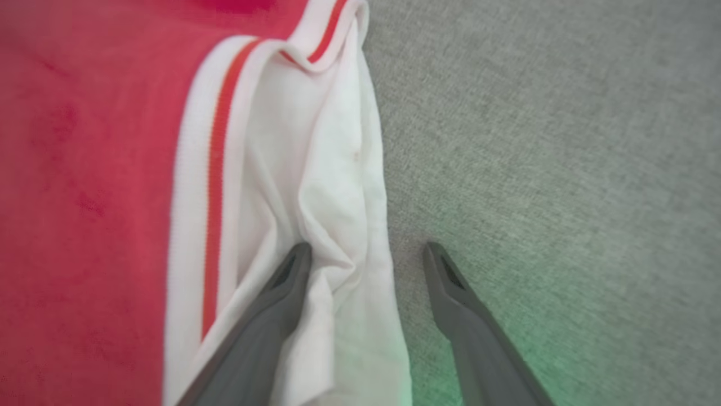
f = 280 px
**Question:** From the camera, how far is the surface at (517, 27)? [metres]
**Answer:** 0.101 metres, roughly.

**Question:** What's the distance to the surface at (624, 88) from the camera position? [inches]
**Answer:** Depth: 3.7 inches.

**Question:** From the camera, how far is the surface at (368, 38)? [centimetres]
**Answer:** Close to 10.2 centimetres.

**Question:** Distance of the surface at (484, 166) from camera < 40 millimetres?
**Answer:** No

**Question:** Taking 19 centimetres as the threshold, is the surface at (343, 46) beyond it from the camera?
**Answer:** No

